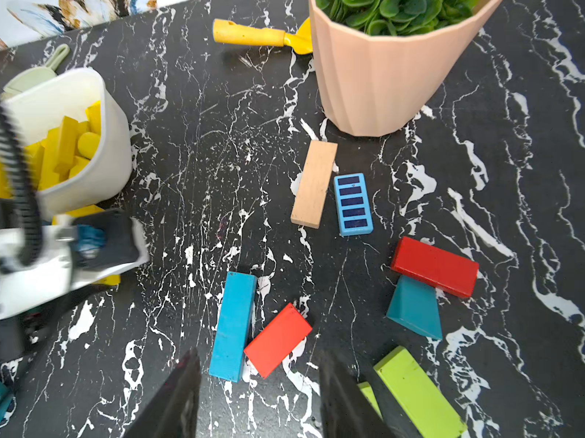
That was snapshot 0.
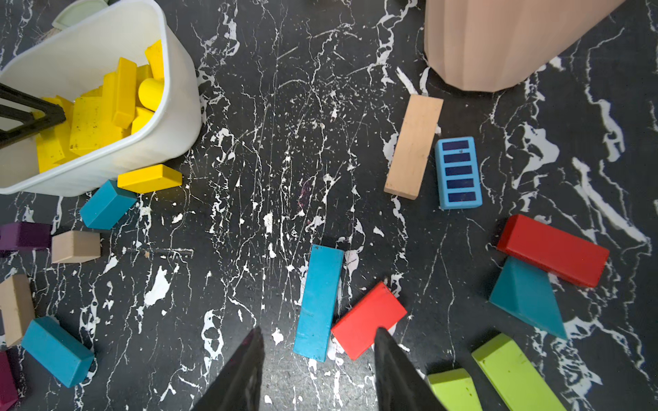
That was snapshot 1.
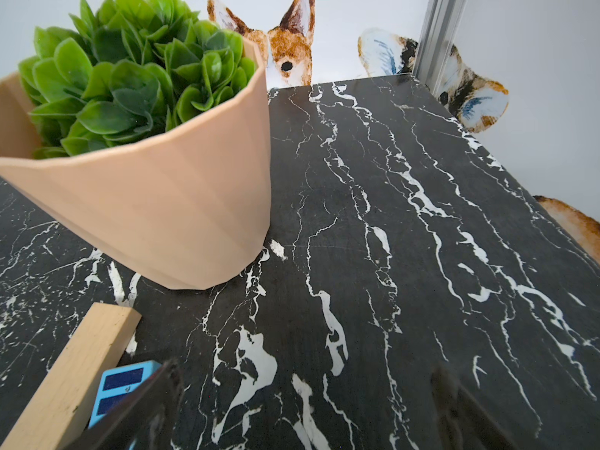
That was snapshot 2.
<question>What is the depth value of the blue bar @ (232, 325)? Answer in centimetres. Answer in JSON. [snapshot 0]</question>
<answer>{"result_cm": 22.7}</answer>
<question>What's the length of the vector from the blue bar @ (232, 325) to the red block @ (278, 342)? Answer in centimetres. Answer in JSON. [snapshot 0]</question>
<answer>{"result_cm": 4.5}</answer>
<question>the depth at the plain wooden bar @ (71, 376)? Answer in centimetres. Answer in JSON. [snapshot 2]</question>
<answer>{"result_cm": 14.8}</answer>
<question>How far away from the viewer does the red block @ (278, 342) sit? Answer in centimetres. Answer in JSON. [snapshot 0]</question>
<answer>{"result_cm": 22.1}</answer>
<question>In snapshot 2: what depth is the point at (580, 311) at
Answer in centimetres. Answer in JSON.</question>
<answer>{"result_cm": 16.3}</answer>
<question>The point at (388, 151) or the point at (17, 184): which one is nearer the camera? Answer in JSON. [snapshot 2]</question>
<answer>{"result": "point at (17, 184)"}</answer>
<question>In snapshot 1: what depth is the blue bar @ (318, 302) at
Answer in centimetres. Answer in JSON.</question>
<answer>{"result_cm": 20.3}</answer>
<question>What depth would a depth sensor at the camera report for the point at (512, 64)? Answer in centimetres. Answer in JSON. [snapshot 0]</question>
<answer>{"result_cm": 30.4}</answer>
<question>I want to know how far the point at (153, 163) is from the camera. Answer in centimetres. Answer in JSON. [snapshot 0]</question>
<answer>{"result_cm": 30.8}</answer>
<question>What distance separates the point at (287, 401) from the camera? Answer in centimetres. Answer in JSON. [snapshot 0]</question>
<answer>{"result_cm": 22.0}</answer>
